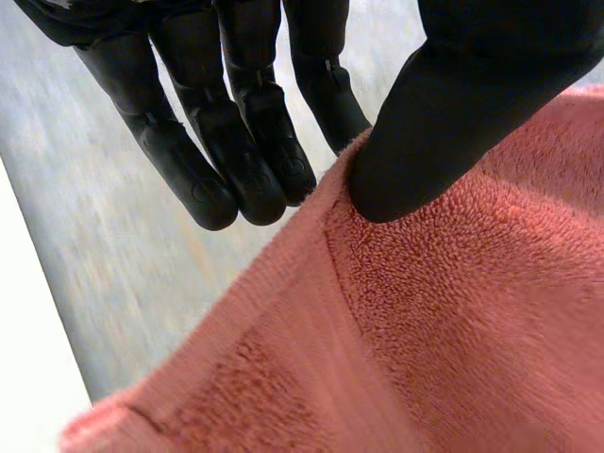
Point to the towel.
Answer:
[453, 330]

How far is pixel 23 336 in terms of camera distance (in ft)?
1.609

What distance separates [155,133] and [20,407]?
50.3cm

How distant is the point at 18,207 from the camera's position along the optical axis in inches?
22.60

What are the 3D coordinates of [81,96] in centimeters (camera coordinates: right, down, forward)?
(-36.5, -21.9, 60.5)

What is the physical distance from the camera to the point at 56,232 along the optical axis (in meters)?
0.568

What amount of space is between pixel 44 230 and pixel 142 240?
0.531 ft

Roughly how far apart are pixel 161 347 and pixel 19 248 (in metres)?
0.262

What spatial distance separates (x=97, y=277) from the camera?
1.800 ft

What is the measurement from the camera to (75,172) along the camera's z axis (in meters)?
0.584

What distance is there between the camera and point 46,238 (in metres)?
0.567

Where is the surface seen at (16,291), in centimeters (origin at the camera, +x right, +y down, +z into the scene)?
(-39.9, 8.6, 51.2)

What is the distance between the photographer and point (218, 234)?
1.786ft

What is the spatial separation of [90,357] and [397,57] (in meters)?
0.650

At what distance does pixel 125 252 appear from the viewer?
0.552m
